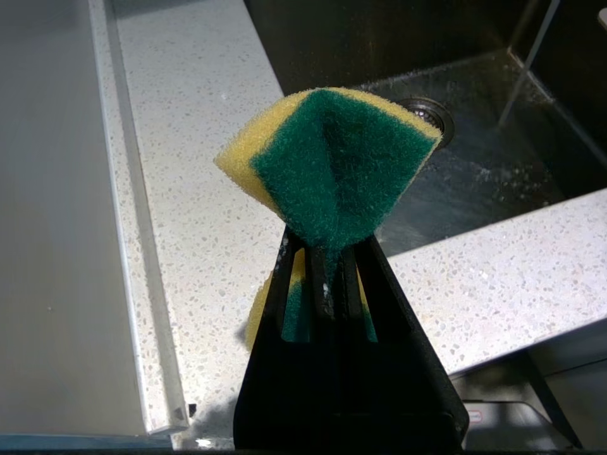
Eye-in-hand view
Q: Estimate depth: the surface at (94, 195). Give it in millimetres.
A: The camera is 276 millimetres from the surface at (94, 195).
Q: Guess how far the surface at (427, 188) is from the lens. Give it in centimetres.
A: The depth is 62.1 centimetres.
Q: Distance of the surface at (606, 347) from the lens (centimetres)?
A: The depth is 80.0 centimetres.
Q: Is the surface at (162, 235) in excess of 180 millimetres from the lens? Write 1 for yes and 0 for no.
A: 1
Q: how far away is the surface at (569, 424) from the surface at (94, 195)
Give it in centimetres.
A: Close to 108.6 centimetres.
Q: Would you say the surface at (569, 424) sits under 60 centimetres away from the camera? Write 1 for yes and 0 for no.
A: 0
